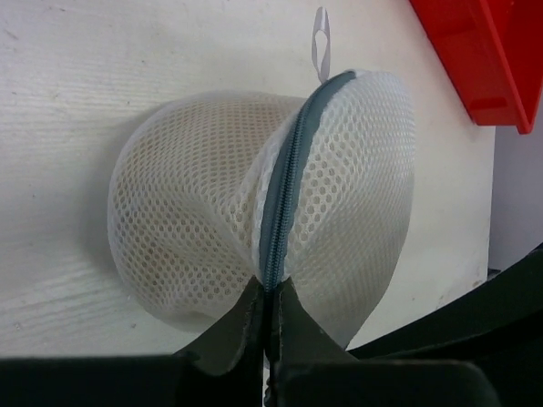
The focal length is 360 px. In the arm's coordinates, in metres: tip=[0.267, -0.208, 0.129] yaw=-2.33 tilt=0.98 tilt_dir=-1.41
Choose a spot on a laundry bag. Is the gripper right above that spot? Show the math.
Laundry bag: pixel (201, 209)
Spot straight below the gripper: (162, 241)
Error right in the picture ≈ -0.022 m (as if seen from straight overhead; perspective puts the point's pixel right of the landing spot)
Error up in the picture ≈ 0.029 m
Picture right, in the arm's axes = (cos(yaw), sin(yaw)) = (cos(-2.33), sin(-2.33)) = (-0.688, -0.725)
Picture up, in the arm's axes = (-sin(yaw), cos(yaw)) = (0.725, -0.688)
Move = error right × picture right + error up × picture up = -0.022 × (-0.688, -0.725) + 0.029 × (0.725, -0.688) = (0.036, -0.004) m
New position = tip + move = (0.267, -0.208) + (0.036, -0.004) = (0.303, -0.212) m
Length of the move = √(0.036² + (-0.004)²) = 0.036 m
Lined up (within 0.02 m)? 0.036 ≥ 0.02, so no
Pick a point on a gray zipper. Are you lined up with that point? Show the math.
Gray zipper: pixel (287, 182)
Spot straight below the gripper: (162, 241)
Error right in the picture ≈ -0.007 m (as if seen from straight overhead; perspective puts the point's pixel right of the landing spot)
Error up in the picture ≈ 0.040 m
Picture right, in the arm's axes = (cos(yaw), sin(yaw)) = (cos(-2.33), sin(-2.33)) = (-0.688, -0.725)
Picture up, in the arm's axes = (-sin(yaw), cos(yaw)) = (0.725, -0.688)
Move = error right × picture right + error up × picture up = -0.007 × (-0.688, -0.725) + 0.040 × (0.725, -0.688) = (0.034, -0.022) m
New position = tip + move = (0.267, -0.208) + (0.034, -0.022) = (0.301, -0.230) m
Length of the move = √(0.034² + (-0.022)²) = 0.040 m
Lined up (within 0.02 m)? 0.040 ≥ 0.02, so no
